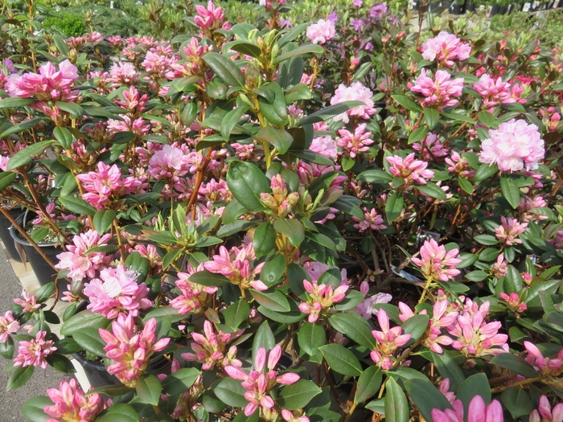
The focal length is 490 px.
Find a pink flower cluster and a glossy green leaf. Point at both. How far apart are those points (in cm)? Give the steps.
Pink flower cluster: pixel (261, 380), depth ~ 49.4 cm
Glossy green leaf: pixel (341, 359), depth ~ 54.0 cm
Difference across the image ~ 8.6 cm
Depth difference = 54.0 - 49.4 = 4.6 cm
Total distance = sqrt(difference across the image**2 + depth difference**2) = sqrt(8.6**2 + 4.6**2) = 9.8 cm
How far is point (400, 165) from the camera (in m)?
0.784
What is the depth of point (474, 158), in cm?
85.7
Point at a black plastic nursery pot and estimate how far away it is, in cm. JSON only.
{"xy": [36, 257], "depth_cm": 113.5}
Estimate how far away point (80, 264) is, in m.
0.677
